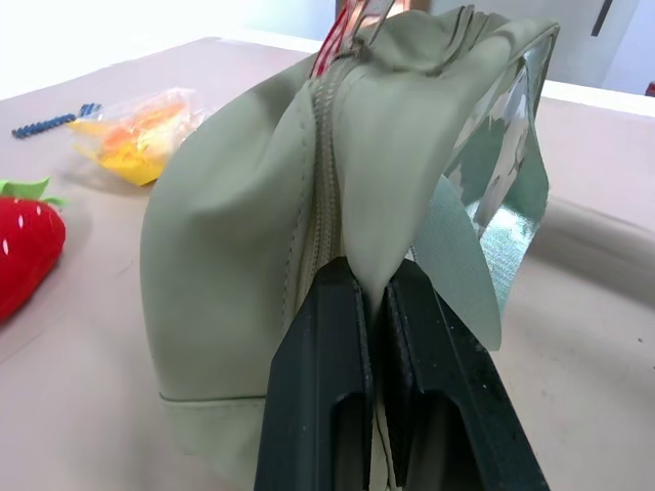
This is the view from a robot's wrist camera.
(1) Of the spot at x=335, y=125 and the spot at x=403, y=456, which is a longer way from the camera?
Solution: the spot at x=335, y=125
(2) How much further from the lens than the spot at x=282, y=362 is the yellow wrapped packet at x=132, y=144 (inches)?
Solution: 10.3 inches
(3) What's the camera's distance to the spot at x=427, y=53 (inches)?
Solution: 4.5 inches
